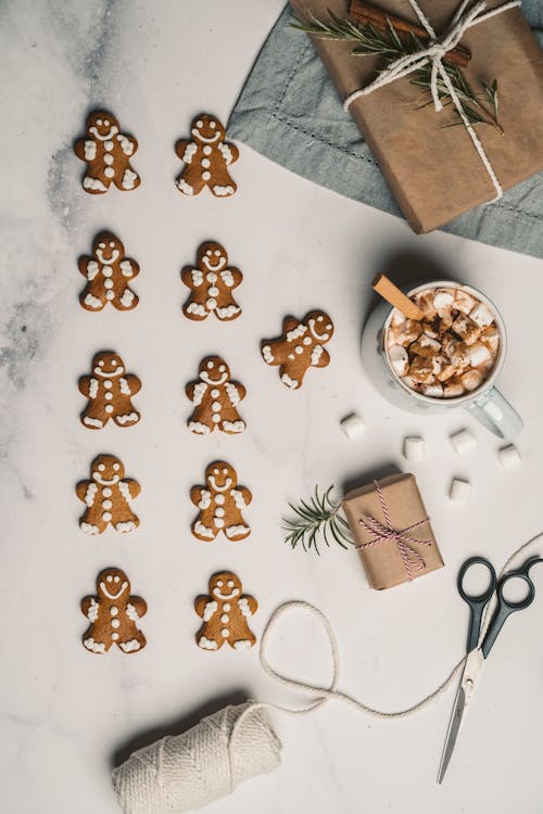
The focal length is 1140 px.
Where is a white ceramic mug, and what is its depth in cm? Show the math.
Position in the image: (429, 405)
Edges: (364, 328), (521, 420)
Size in pixels = sqrt((521 - 364)**2 + (420 - 328)**2) = 182 px
Physical size ~ 13.7 cm
Distance from the camera = focal length * physical size / size in pixels = 1140 * 13.7 / 182 = 85.8 cm
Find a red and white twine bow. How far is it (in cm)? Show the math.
Position in the image: (395, 536)
Edges: (374, 481), (425, 568)
Size in pixels = sqrt((425 - 374)**2 + (568 - 481)**2) = 101 px
Physical size ~ 7.7 cm
Distance from the camera = focal length * physical size / size in pixels = 1140 * 7.7 / 101 = 86.9 cm
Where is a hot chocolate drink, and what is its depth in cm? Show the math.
Position in the image: (443, 343)
Edges: (398, 377), (489, 308)
Size in pixels = sqrt((489 - 398)**2 + (377 - 308)**2) = 114 px
Physical size ~ 8.4 cm
Distance from the camera = focal length * physical size / size in pixels = 1140 * 8.4 / 114 = 84.0 cm
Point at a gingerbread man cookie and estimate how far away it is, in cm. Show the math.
Position in the image: (113, 614)
Edges: (112, 568), (124, 652)
Size in pixels = sqrt((124 - 112)**2 + (652 - 568)**2) = 85 px
Physical size ~ 6.7 cm
Distance from the camera = focal length * physical size / size in pixels = 1140 * 6.7 / 85 = 89.9 cm
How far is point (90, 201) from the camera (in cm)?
88.2
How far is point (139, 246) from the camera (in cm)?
88.5
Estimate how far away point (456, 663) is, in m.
0.91
